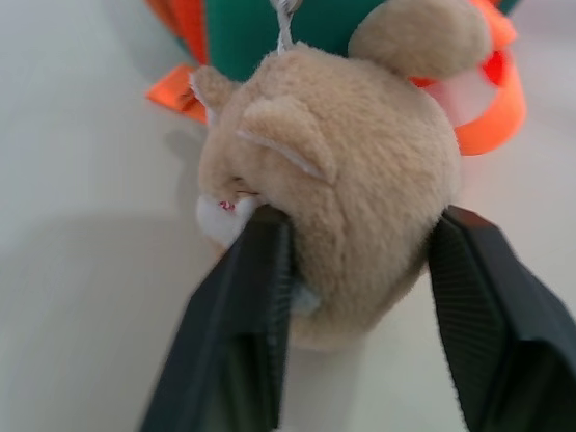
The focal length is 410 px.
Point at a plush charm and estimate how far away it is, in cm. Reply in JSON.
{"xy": [328, 138], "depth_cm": 8.3}
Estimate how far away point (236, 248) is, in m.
0.073
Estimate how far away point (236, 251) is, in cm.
7.2
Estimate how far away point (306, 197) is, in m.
0.083
